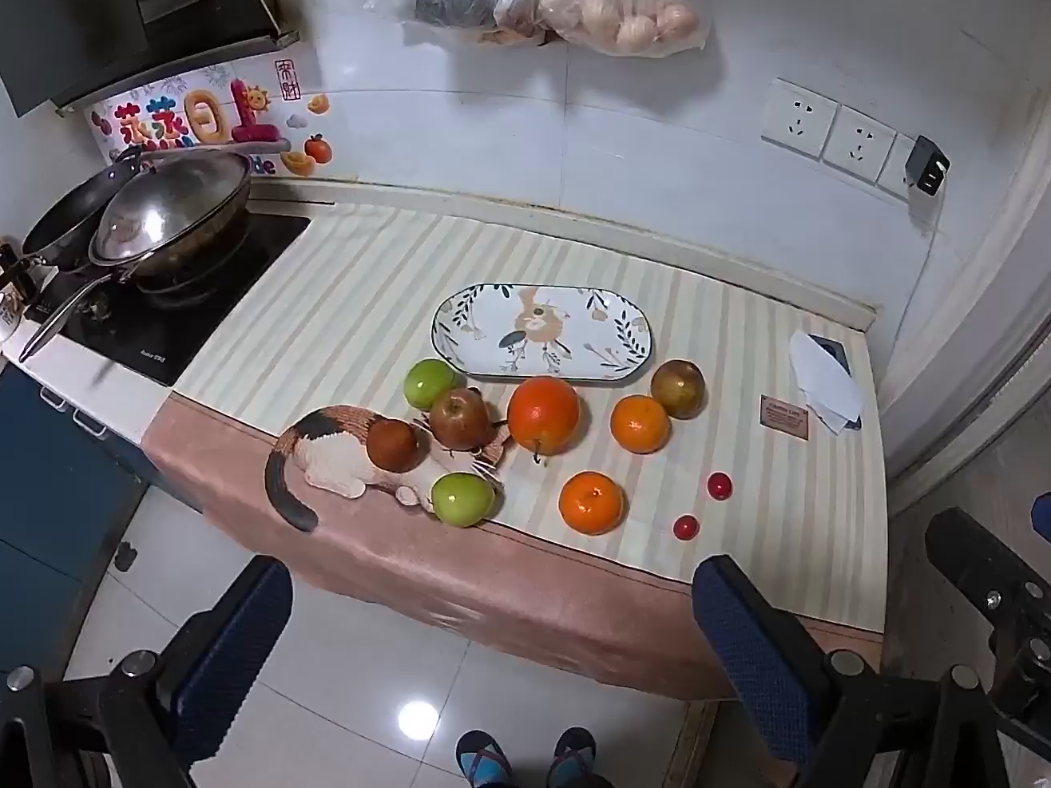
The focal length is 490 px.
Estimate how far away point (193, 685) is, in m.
0.067
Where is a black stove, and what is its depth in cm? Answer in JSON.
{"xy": [147, 333], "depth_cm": 66.7}
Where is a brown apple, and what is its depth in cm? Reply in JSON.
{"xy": [457, 416], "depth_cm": 49.6}
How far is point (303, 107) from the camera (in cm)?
67.3
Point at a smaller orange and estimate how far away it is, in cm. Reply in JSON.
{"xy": [590, 502], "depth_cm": 45.4}
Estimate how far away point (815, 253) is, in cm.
58.2
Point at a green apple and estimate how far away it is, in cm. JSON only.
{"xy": [462, 495], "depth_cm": 46.4}
